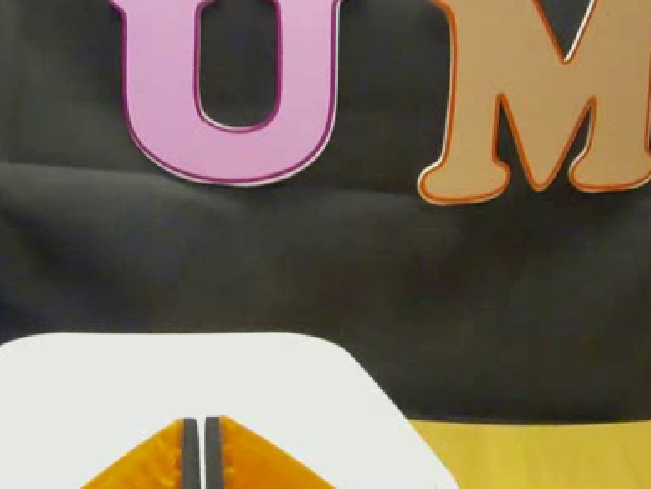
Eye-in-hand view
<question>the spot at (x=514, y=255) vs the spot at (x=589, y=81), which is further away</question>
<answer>spot at (x=514, y=255)</answer>
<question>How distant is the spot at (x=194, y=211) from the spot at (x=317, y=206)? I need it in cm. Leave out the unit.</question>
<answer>15</answer>
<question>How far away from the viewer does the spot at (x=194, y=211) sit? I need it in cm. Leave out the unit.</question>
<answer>64</answer>
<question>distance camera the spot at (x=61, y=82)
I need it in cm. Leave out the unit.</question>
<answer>60</answer>
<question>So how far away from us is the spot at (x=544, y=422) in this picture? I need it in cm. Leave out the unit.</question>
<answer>71</answer>
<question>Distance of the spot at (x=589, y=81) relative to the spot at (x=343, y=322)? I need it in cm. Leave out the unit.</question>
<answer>45</answer>
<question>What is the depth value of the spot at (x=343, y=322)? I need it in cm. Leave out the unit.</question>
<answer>67</answer>
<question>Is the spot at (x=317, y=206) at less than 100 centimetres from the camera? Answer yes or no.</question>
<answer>yes</answer>
